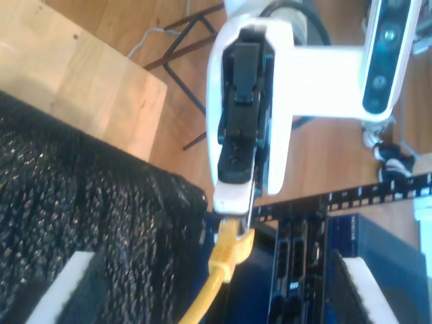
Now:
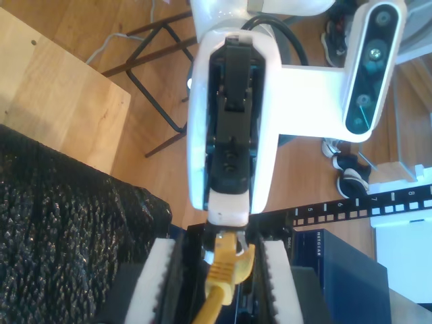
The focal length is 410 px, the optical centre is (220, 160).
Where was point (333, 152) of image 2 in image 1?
[374, 142]
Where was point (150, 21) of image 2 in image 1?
[186, 14]
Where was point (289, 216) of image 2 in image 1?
[323, 200]
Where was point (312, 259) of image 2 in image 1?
[347, 243]
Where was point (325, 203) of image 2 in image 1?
[359, 187]
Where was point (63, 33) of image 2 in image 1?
[104, 29]
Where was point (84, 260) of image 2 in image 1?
[125, 242]
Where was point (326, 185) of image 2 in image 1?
[367, 176]
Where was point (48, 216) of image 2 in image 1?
[92, 200]
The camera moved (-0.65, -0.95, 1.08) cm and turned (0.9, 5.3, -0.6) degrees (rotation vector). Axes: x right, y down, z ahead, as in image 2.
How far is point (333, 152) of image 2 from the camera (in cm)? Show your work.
Match in image 1: (374, 142)
Lens distortion: small
Without the rotation = (374, 142) rotated by (-0.9, -5.3, 0.6) degrees = (332, 150)
Parallax in y = 150 - 152 = -2 px, too small to triangulate
Depth by eye: about 297.0 cm
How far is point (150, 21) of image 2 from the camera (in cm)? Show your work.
Match in image 1: (186, 14)
Lens distortion: small
Without the rotation = (186, 14) rotated by (-0.9, -5.3, 0.6) degrees = (149, 19)
Parallax in y = 19 - 21 = -2 px, too small to triangulate
Depth by eye: about 206.8 cm
